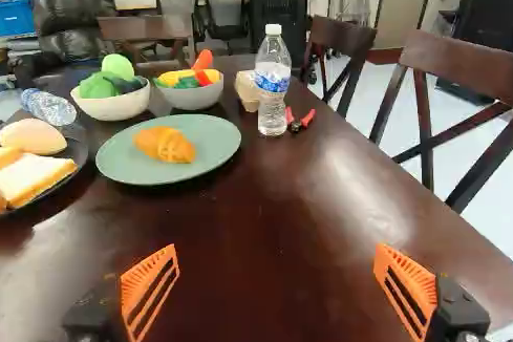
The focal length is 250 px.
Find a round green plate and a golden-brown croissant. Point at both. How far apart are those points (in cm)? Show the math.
Round green plate: pixel (118, 164), depth: about 43.4 cm
Golden-brown croissant: pixel (165, 144), depth: about 42.7 cm
Offset across the image: about 9.2 cm
Depth offset = 43.4 - 42.7 = 0.7 cm
Total distance = sqrt(offset across the image^2 + depth offset^2) = sqrt(9.2^2 + 0.7^2) = 9.2 cm
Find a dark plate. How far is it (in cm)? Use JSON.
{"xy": [78, 154], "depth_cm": 46.1}
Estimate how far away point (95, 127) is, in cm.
57.1
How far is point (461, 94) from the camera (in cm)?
265.7
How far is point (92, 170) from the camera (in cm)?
43.9
